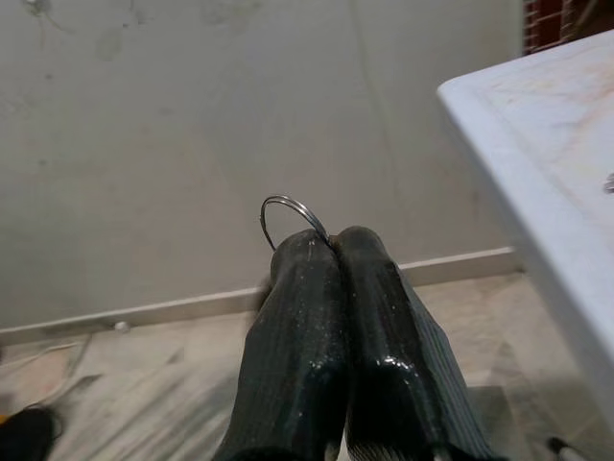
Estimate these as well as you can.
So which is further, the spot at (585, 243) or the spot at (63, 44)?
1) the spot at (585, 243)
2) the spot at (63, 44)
2
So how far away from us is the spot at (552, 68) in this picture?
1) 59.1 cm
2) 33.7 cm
2
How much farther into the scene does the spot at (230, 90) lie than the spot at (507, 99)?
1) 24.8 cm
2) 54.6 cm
2
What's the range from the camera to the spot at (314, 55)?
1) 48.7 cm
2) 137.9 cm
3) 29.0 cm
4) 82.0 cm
4
